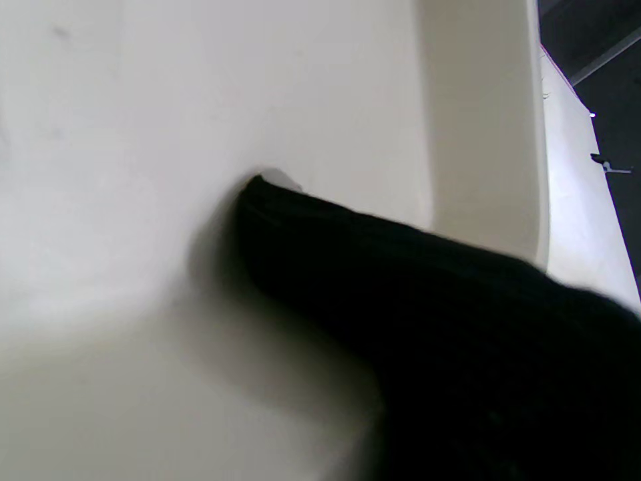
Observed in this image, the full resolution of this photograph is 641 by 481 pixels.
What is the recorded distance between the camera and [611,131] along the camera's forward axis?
1.985 metres

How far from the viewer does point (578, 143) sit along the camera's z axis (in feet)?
2.468

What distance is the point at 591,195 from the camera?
0.679 meters

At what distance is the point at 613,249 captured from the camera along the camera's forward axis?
0.644 m

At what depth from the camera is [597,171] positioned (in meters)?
0.766

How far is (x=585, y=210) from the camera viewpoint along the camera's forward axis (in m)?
0.624

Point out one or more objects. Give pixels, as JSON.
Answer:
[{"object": "tray", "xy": [81, 200]}]

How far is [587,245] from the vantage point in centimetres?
56.4
